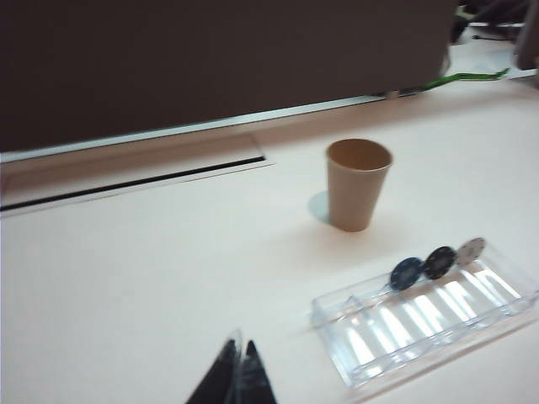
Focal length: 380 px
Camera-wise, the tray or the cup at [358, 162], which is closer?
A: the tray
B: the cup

A

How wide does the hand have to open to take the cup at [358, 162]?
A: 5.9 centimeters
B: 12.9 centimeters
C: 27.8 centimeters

A

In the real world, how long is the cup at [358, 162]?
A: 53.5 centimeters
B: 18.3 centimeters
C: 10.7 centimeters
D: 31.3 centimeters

C

